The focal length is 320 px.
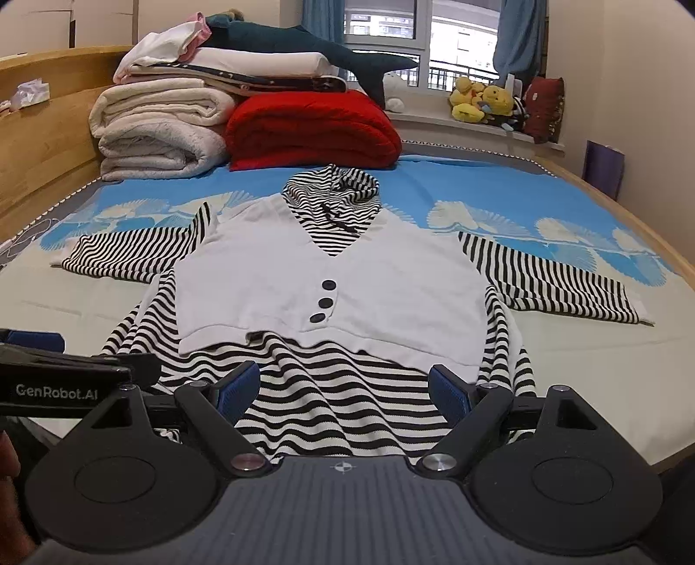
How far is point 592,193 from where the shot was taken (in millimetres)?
945

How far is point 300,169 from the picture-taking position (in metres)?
0.98

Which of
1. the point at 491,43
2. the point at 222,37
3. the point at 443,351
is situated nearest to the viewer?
the point at 443,351

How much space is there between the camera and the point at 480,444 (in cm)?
6.2

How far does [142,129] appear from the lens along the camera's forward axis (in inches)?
33.93

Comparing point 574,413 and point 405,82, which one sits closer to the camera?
point 574,413

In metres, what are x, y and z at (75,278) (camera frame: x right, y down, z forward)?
(-0.522, -0.026, 0.473)

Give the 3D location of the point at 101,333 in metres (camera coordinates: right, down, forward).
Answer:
(-0.347, 0.059, 0.369)

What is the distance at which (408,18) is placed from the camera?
5.466ft

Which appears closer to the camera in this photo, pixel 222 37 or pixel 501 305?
pixel 501 305

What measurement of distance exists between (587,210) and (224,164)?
1.28m

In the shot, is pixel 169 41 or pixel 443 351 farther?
pixel 169 41

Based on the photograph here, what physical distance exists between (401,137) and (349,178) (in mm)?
784

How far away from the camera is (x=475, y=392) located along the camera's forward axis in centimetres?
9.4

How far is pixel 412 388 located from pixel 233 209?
533mm

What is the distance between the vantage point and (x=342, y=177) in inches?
31.72

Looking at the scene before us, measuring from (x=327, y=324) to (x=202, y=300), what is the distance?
178mm

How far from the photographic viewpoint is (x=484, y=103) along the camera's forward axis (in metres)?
1.33

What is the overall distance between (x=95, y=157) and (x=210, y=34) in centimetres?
66.3

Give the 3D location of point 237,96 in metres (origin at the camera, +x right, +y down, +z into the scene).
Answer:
(-0.378, -0.694, 0.960)

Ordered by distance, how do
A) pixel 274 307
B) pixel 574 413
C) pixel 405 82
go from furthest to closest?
pixel 405 82 > pixel 274 307 > pixel 574 413

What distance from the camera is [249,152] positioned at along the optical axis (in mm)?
973

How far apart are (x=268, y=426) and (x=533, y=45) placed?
2.44m
